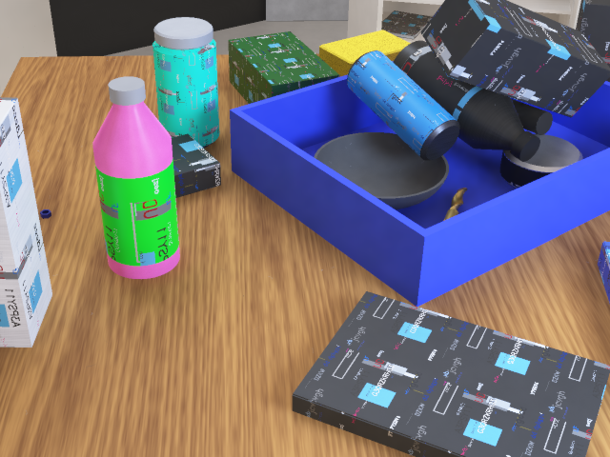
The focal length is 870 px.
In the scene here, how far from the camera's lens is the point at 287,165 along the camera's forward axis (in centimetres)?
87.3

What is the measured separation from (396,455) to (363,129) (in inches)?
20.15

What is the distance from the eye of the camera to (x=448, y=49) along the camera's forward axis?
34.90 inches

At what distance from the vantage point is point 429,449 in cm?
62.0

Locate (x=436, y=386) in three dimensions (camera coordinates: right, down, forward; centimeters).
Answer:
(10.0, 12.1, 66.7)

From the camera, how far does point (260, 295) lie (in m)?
0.785

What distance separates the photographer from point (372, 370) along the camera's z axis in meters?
0.680

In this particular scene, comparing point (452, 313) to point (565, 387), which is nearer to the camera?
point (565, 387)

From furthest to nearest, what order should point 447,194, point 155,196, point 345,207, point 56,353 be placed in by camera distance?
point 447,194
point 345,207
point 155,196
point 56,353

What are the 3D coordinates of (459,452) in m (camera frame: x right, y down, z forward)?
(0.109, 0.157, 0.611)

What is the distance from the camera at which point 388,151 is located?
38.23 inches

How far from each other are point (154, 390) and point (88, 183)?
33.8 centimetres

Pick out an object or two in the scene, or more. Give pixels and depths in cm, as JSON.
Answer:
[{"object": "bowl", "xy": [384, 168], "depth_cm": 96.5}, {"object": "box", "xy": [516, 53], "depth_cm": 88.7}]

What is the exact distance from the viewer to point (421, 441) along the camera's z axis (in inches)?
24.42

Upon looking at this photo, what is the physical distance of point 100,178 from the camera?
0.757m

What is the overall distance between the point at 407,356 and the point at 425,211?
24.4 centimetres

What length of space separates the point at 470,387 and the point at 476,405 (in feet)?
0.063

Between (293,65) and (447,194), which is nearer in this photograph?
(447,194)
